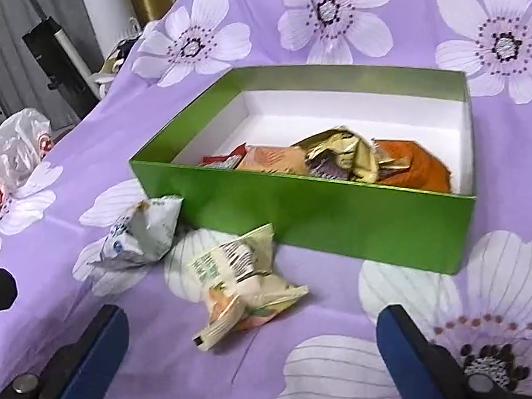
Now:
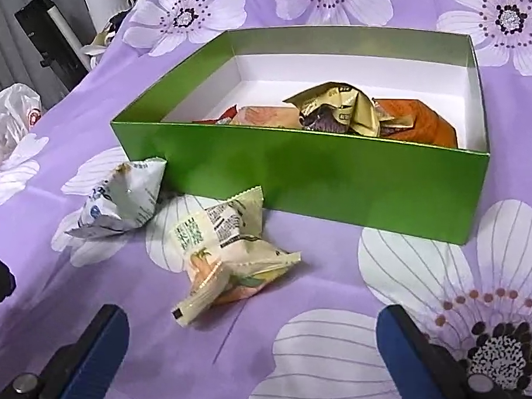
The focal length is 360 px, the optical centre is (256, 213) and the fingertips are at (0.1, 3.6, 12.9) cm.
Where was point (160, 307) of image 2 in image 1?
[177, 330]
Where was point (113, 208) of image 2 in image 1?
[134, 244]
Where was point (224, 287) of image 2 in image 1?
[240, 317]
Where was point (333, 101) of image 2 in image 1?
[336, 147]
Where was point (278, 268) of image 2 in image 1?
[288, 300]
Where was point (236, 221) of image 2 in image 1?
[250, 258]
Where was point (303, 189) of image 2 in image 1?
[308, 223]
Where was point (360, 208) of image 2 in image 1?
[361, 241]
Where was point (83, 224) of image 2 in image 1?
[106, 257]
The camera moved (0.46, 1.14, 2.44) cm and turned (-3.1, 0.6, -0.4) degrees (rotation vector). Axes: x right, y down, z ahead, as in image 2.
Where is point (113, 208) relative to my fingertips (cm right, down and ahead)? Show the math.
In image 1: (134, 244)
Lens distortion: too large to triangulate
Depth ≈ 23.2 cm
Right of the camera ≈ -9.8 cm
Down from the camera ≈ -0.3 cm
Offset = (right, down, depth) - fingertips = (-9.8, -0.3, 23.2) - (0.1, 3.6, 12.9) = (-9.9, -3.9, 10.3) cm
Between the fingers? no
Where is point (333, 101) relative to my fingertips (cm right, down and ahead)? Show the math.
In image 1: (336, 147)
Lens distortion: too large to triangulate
Depth ≈ 21.8 cm
Right of the camera ≈ 4.9 cm
Down from the camera ≈ -7.1 cm
Offset = (right, down, depth) - fingertips = (4.9, -7.1, 21.8) - (0.1, 3.6, 12.9) = (4.8, -10.7, 8.9) cm
Between the fingers? no
